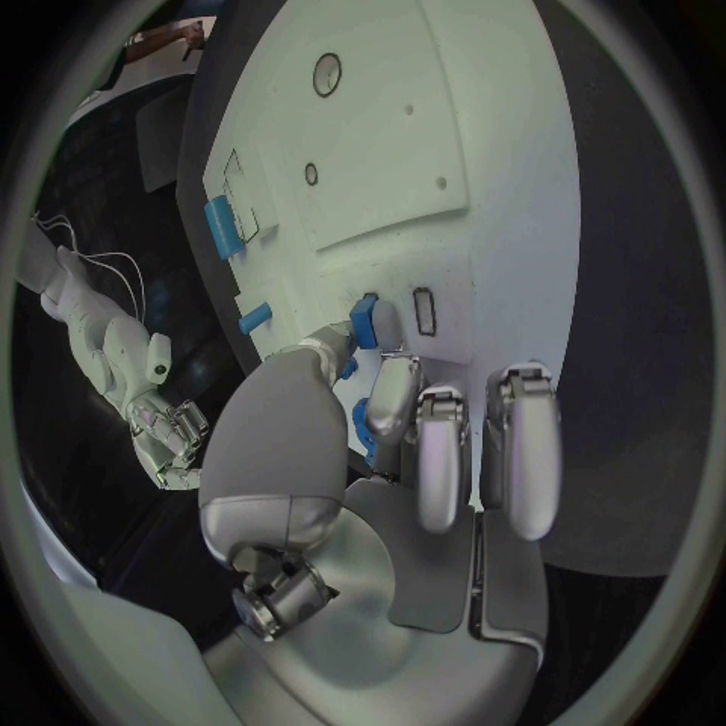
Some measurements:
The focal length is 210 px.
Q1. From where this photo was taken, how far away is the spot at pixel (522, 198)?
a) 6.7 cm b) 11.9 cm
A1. a)

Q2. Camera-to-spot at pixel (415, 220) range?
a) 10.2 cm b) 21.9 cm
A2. a)

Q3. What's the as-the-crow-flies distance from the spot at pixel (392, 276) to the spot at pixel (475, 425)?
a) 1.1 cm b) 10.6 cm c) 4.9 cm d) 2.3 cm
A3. b)

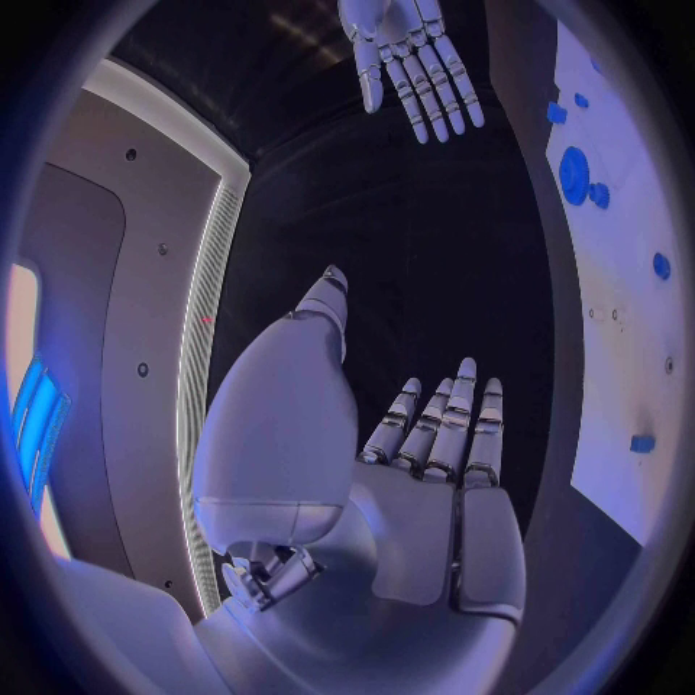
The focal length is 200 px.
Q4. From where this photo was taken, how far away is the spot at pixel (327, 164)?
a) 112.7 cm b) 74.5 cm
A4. b)

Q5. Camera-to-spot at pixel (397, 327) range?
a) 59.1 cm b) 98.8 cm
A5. a)

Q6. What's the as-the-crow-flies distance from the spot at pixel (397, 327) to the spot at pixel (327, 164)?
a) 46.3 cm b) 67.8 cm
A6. b)

